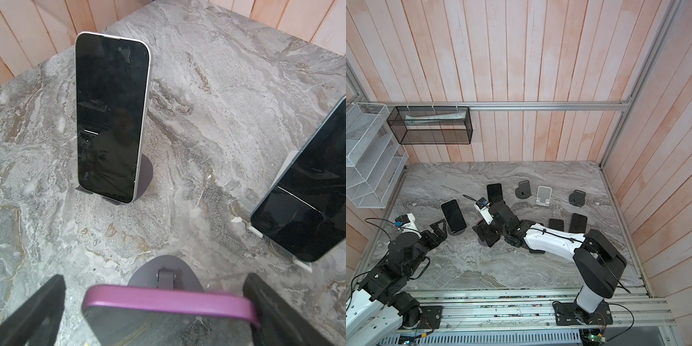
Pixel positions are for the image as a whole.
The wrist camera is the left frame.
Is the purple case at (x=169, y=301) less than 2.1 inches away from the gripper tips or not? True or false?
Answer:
True
